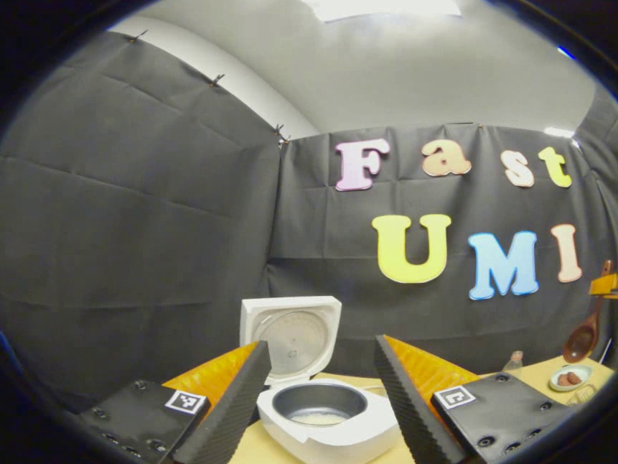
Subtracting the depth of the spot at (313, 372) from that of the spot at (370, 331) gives thirty-six centimetres.
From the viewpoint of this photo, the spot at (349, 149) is one hundred twenty-two centimetres away.
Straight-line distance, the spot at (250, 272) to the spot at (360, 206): sixty-four centimetres.
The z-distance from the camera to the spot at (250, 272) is one hundred five centimetres.
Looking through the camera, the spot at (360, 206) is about one hundred seven centimetres away.
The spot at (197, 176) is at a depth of eighty-four centimetres.
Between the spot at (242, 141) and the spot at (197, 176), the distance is forty centimetres.
